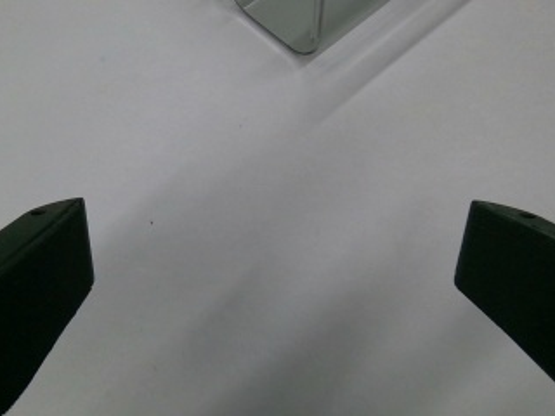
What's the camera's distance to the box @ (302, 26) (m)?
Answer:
Its depth is about 0.174m.
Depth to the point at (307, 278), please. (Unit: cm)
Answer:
Its depth is about 13.5cm.
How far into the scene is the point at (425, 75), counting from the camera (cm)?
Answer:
16.4cm.
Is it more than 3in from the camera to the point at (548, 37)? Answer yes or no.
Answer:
yes
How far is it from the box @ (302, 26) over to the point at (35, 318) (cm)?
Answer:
16.0cm or so.
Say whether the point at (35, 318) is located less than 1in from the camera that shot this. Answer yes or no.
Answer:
no
